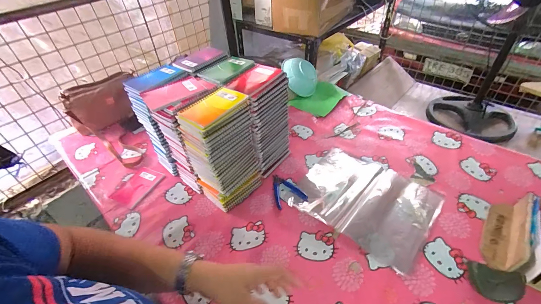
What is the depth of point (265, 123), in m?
0.678
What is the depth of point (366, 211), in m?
0.683
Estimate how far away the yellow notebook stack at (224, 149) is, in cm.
65.4
